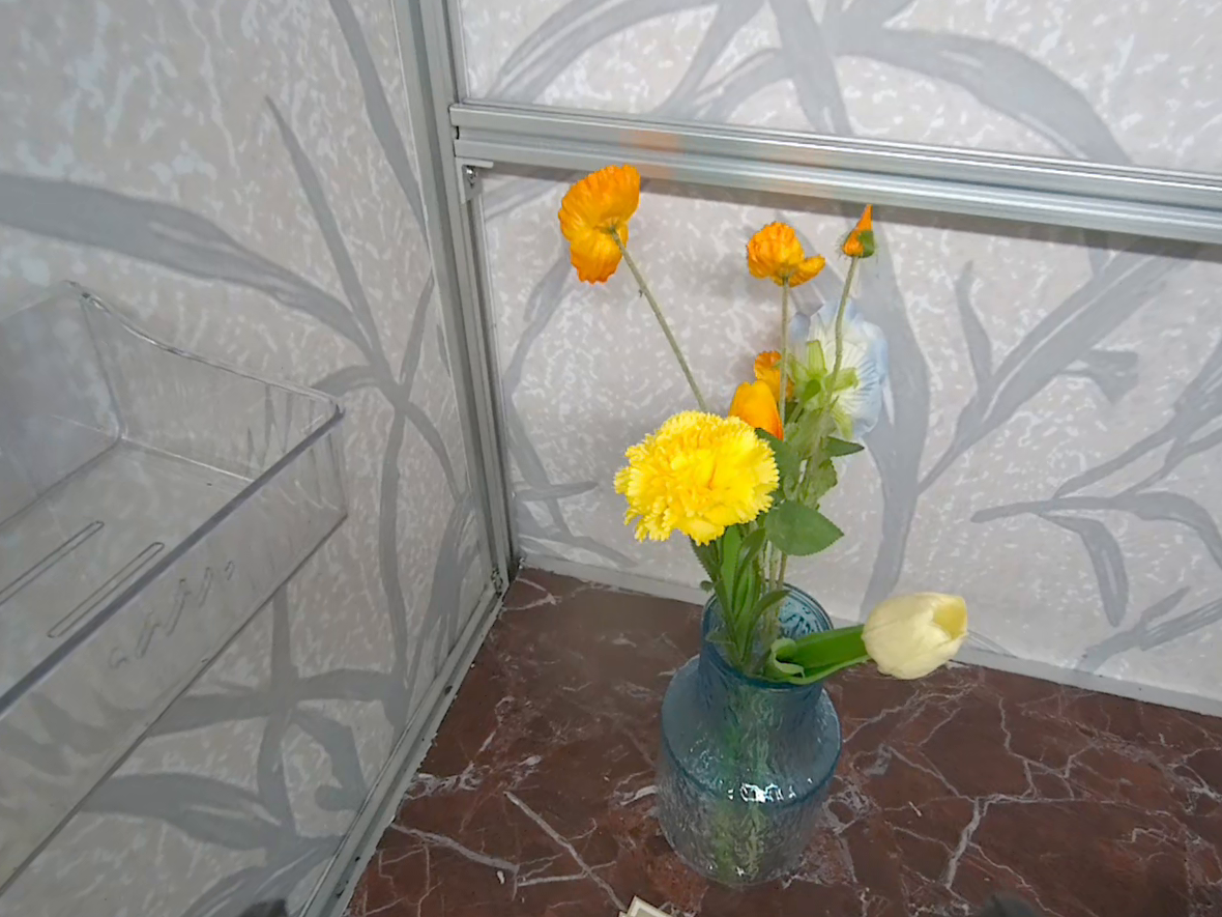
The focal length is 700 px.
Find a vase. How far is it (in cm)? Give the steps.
Pixel: (751, 744)
Endpoints: (661, 718), (827, 793)
Span in the image = sqrt((827 - 661)**2 + (793 - 718)**2) = 182 px
Real span ~ 11.3 cm
Depth = focal length * real span / span in the image = 700 * 11.3 / 182 = 43.5 cm
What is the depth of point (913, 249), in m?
0.49
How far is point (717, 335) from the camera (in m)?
0.57
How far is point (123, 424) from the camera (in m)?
0.32
